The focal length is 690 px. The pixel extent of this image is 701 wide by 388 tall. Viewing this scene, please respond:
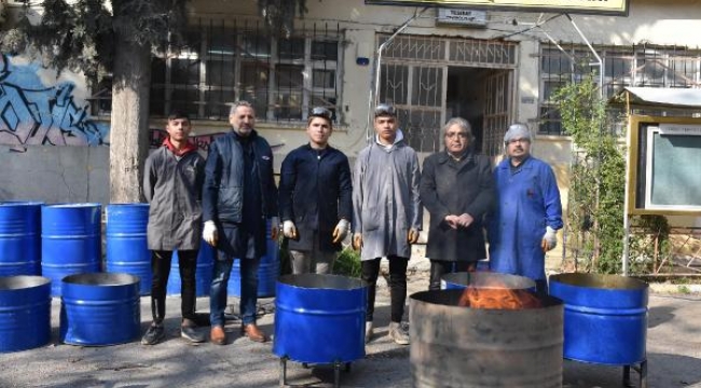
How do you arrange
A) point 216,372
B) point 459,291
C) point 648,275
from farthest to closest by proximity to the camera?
1. point 648,275
2. point 216,372
3. point 459,291

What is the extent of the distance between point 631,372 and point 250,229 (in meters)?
3.08

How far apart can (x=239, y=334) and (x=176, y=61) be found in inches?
232

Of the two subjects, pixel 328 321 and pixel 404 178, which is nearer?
pixel 328 321

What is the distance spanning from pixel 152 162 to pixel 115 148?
352cm

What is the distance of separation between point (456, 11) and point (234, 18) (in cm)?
336

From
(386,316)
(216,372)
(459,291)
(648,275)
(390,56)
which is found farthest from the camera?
(390,56)

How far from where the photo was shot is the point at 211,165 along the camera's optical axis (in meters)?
5.38

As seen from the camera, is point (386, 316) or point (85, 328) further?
point (386, 316)

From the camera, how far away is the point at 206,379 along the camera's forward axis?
4750 mm

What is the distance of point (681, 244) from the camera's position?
945 cm

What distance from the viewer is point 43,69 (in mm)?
10227

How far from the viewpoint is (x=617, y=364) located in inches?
175

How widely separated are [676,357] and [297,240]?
3.22 meters

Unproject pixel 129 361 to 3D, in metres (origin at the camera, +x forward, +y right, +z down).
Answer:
(5.09, -1.63, 1.24)

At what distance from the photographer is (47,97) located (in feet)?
33.8

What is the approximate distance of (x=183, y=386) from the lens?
4.59m

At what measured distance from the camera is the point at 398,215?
5.56 meters

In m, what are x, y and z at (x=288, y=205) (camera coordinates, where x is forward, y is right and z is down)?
(5.52, -0.50, 0.09)

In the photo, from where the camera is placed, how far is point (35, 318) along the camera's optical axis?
17.5 feet

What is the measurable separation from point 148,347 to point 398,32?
636cm

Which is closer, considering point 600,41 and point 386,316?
point 386,316

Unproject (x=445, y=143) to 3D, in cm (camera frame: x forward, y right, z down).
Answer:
(556, 77, -40)
